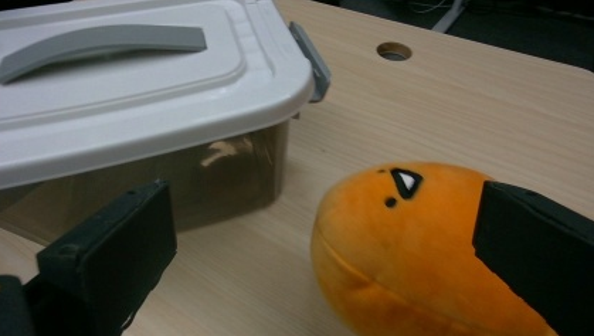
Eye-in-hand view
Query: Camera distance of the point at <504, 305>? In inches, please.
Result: Roughly 5.0 in from the viewpoint.
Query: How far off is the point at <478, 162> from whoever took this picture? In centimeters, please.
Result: I'd estimate 30.9 cm.
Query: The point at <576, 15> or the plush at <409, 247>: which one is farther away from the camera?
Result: The point at <576, 15> is the farther one.
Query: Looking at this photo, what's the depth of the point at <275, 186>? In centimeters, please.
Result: I'd estimate 28.2 cm.
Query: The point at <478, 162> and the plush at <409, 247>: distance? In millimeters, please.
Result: Looks like 212 mm.
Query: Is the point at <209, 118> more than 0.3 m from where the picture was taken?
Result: no
